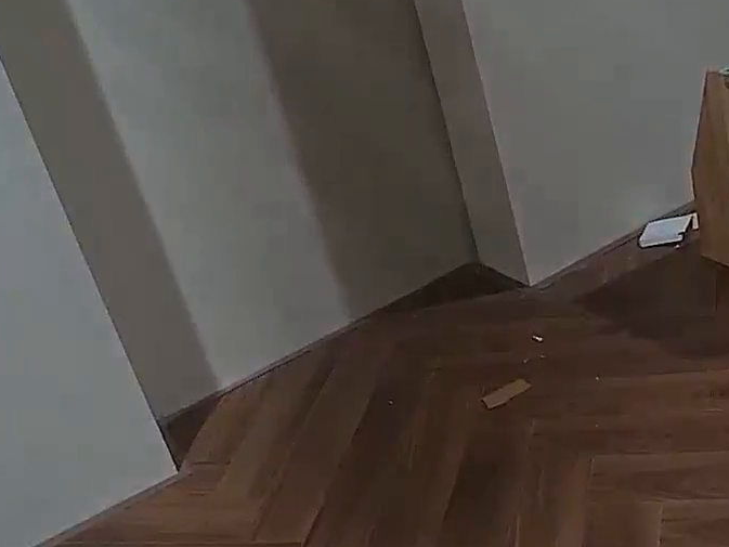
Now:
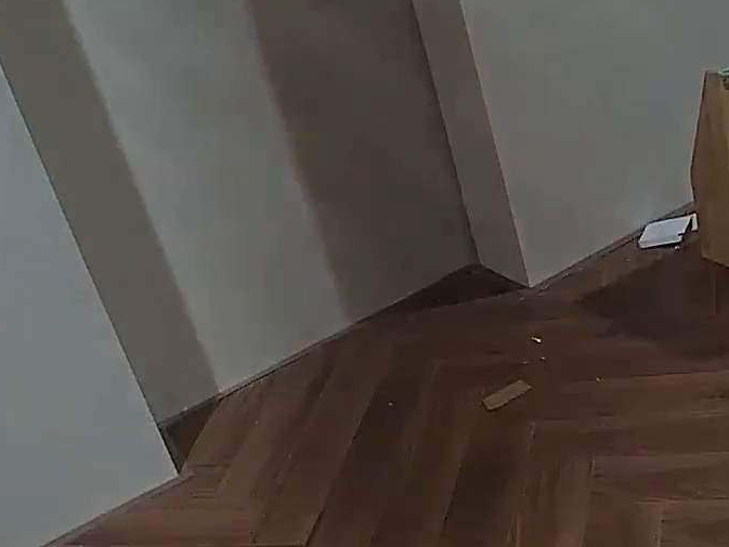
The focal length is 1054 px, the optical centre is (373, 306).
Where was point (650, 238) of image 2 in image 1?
[650, 237]
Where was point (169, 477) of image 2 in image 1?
[168, 474]
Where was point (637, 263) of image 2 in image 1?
[637, 262]
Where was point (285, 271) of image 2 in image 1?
[285, 268]
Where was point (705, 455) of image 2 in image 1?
[705, 454]
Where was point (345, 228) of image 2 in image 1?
[344, 225]
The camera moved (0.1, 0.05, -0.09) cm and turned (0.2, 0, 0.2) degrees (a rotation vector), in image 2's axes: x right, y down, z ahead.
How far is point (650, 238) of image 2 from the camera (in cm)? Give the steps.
In image 1: (650, 237)
Lens distortion: small
Without the rotation = (650, 237) rotated by (-0.2, 0, -0.2) degrees = (650, 240)
Disparity in y = 240 - 238 = 2 px, too small to triangulate
Depth by eye ≈ 215.6 cm
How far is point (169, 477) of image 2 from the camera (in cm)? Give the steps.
In image 1: (168, 474)
Lens distortion: small
Without the rotation = (168, 474) rotated by (-0.2, 0, -0.2) degrees = (168, 478)
Disparity in x = 168 - 169 = -1 px, too small to triangulate
Depth by eye ≈ 187.0 cm
